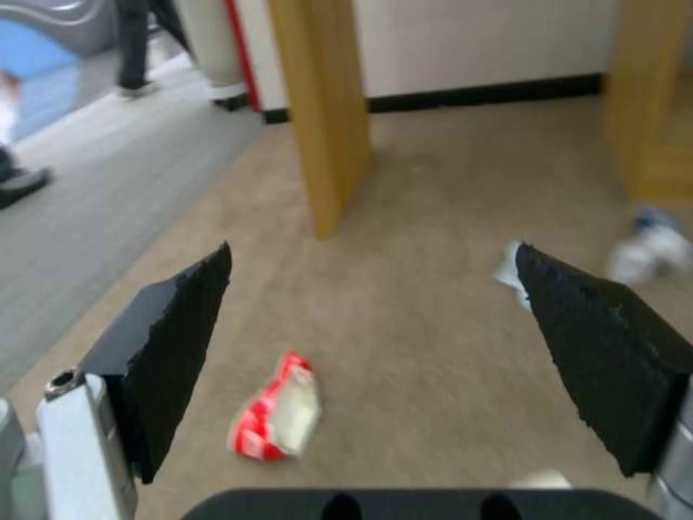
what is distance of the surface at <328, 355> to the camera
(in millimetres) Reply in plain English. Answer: 631 mm from the camera.
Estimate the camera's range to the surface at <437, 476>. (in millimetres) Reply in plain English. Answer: 460 mm.
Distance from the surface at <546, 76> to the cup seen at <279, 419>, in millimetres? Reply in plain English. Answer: The distance is about 1096 mm.
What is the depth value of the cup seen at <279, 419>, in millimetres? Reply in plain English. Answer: Roughly 518 mm.
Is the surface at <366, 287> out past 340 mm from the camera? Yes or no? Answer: Yes.
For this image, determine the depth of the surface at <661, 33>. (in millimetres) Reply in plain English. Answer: Roughly 613 mm from the viewpoint.
